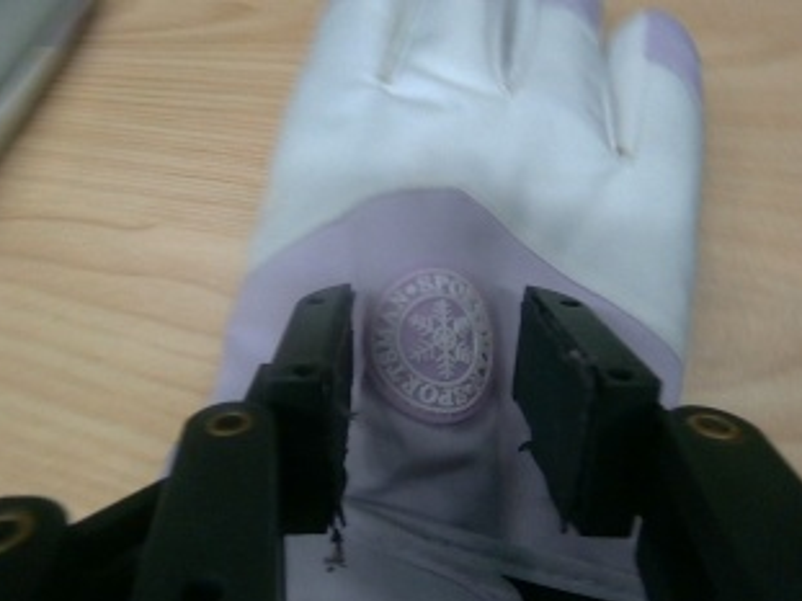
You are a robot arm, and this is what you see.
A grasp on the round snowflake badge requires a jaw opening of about 2 centimeters.
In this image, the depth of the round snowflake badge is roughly 10 centimeters.
